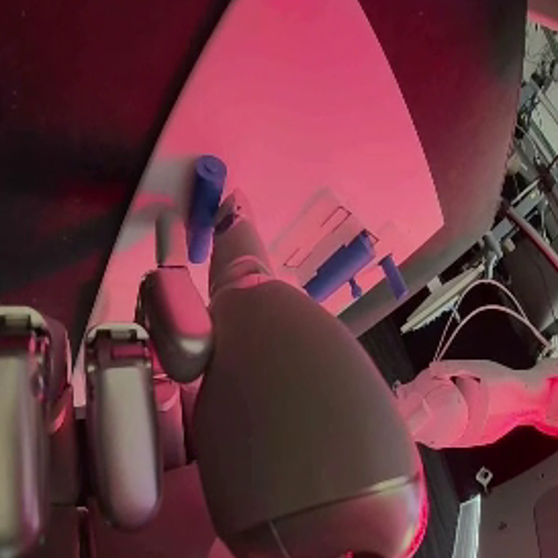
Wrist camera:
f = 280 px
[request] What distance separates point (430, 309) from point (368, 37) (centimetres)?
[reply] 188.3 cm or so.
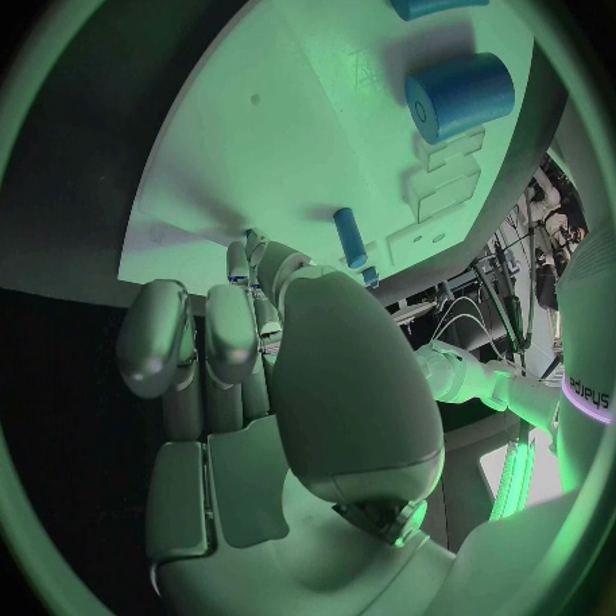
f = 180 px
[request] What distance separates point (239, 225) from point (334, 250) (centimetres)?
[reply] 11.7 cm or so.
